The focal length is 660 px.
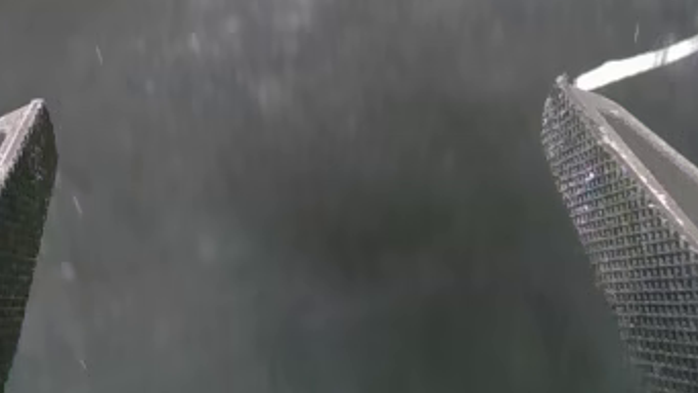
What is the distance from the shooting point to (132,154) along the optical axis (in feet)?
1.079

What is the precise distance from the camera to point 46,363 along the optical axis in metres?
0.291

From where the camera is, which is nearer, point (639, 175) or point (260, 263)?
point (639, 175)

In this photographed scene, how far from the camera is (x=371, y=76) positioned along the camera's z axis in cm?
34.8

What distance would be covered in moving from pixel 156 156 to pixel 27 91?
90 millimetres

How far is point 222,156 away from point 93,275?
0.085 metres

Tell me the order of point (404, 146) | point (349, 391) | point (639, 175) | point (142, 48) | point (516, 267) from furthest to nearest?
1. point (142, 48)
2. point (404, 146)
3. point (516, 267)
4. point (349, 391)
5. point (639, 175)

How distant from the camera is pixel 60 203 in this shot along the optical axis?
31.8 centimetres

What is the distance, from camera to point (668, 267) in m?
0.096

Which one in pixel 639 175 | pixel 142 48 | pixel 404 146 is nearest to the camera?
pixel 639 175

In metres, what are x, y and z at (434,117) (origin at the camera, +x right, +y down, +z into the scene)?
(0.041, -0.040, 0.339)

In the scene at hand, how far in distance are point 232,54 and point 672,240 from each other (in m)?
0.293

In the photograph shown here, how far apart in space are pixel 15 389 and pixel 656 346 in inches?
10.86

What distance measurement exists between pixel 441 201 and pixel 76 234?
177 millimetres

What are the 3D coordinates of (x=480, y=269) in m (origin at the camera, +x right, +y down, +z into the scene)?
(0.056, 0.031, 0.311)

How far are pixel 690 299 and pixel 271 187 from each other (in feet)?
0.809

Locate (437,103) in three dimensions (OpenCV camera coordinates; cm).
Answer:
(4.3, -4.7, 34.2)

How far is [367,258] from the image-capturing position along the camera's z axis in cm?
31.1

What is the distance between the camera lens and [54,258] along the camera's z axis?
0.308m

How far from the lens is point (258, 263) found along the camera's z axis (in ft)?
1.015

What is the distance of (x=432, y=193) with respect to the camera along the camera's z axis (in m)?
0.323

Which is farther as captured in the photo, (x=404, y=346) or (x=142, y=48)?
(x=142, y=48)

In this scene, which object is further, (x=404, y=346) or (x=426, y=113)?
(x=426, y=113)
